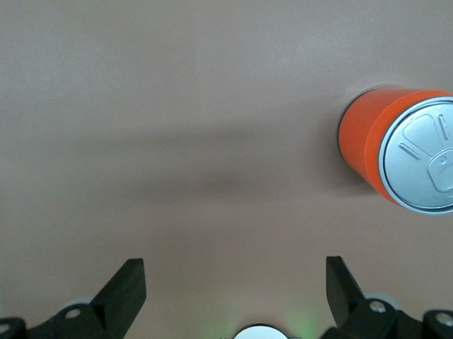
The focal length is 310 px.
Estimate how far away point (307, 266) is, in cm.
67.9
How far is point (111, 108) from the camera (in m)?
0.619
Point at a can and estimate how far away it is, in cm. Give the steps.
Location: (426, 148)
Edges: (395, 202), (444, 90)
Span in the image = √((444 - 395)² + (202 - 90)²) = 122 px
Actual span ≈ 16.6 cm
Depth = focal length · actual span / span in the image = 310 · 16.6 / 122 = 42.2 cm
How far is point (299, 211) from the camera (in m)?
0.652
